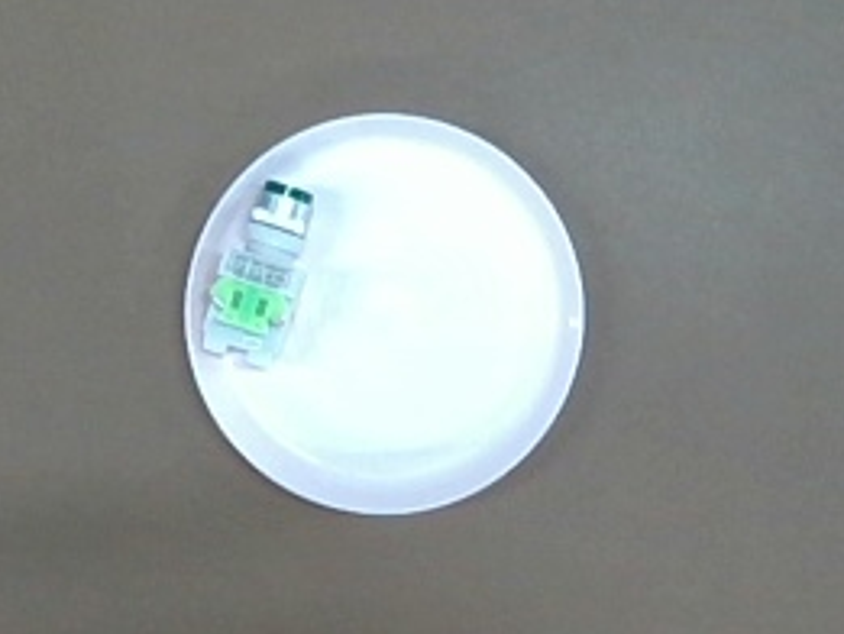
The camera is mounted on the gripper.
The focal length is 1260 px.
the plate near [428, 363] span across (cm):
18.4
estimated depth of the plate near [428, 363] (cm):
59.0
